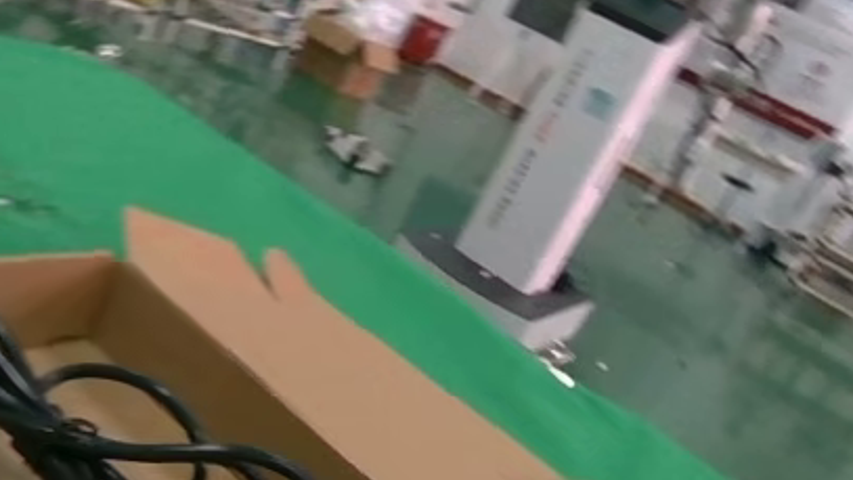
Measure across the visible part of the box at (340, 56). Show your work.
Actual span: about 60.4 cm
Edge pixels: (307, 39), (385, 80)
Span in the image = sqrt((385 - 307)^2 + (80 - 39)^2) = 88 px
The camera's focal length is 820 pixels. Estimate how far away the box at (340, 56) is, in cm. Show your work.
Depth = focal length * actual span / span in the image = 820 * 60.4 / 88 = 562.8 cm
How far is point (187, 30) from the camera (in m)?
5.219
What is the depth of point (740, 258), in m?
5.873
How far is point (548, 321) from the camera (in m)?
2.478
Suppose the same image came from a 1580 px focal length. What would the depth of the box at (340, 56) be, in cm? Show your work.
Depth = focal length * actual span / span in the image = 1580 * 60.4 / 88 = 1084.5 cm
